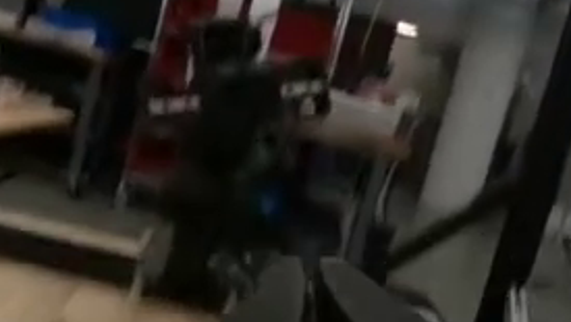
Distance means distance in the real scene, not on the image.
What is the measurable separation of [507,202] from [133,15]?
11.906 feet

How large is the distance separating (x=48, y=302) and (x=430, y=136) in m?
4.009

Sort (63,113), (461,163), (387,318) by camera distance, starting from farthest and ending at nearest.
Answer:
(461,163), (63,113), (387,318)

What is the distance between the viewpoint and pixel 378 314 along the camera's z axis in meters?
0.082

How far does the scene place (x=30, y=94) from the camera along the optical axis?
2478 mm

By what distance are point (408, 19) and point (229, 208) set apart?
3.891 metres

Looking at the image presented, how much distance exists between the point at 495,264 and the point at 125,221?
10.108 feet

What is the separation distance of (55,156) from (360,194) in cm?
205.6

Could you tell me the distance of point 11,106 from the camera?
214.8 centimetres

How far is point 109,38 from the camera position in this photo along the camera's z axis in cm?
395.2

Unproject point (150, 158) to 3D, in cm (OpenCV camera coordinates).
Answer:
(-78.2, -1.0, 386.4)

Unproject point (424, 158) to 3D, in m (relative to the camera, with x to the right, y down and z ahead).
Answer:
(0.918, -0.011, 4.511)

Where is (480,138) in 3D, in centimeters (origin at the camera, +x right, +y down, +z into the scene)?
(129.6, -14.9, 454.3)

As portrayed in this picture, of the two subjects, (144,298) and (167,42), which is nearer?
(144,298)

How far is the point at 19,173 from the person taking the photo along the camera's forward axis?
12.733 feet

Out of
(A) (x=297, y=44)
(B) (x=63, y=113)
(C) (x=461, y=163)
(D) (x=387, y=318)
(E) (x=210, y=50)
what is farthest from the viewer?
(C) (x=461, y=163)

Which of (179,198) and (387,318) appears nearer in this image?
(387,318)

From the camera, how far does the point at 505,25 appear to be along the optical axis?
4.495 metres

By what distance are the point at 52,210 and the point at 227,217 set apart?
2.945 m

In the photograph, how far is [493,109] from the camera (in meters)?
4.532

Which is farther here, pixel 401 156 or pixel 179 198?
pixel 401 156

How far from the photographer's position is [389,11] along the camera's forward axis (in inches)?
172.78

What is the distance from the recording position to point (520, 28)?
14.779 feet
